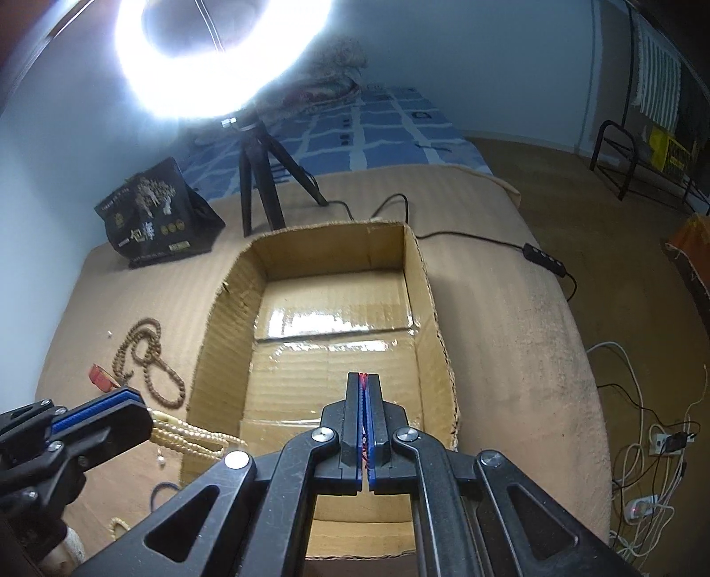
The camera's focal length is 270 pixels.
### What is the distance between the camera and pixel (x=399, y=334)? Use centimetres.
The camera is 24.6 cm from pixel (x=399, y=334).

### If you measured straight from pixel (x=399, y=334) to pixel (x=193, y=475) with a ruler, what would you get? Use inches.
That's roughly 8.2 in.

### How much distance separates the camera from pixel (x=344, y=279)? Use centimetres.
It's roughly 29.2 cm from the lens.

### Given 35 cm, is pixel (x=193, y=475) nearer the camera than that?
Yes.

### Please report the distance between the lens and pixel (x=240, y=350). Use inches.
Estimated at 9.4 in.

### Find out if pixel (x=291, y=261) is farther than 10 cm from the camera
Yes.

